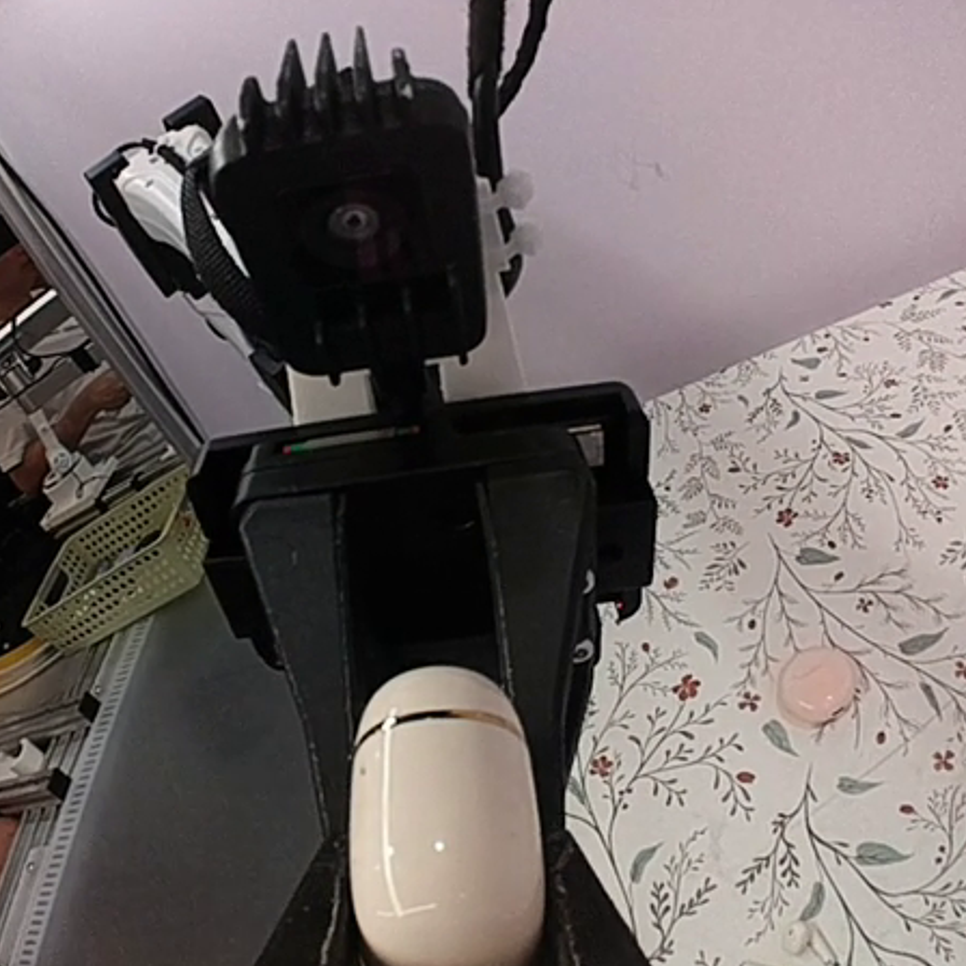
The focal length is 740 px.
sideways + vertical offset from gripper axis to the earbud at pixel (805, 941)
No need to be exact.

To line the gripper up with the earbud at pixel (805, 941) in its own frame, it should move 0.18 metres right and 0.25 metres down.

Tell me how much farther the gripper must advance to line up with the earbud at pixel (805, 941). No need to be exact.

Something like 0.10 metres.

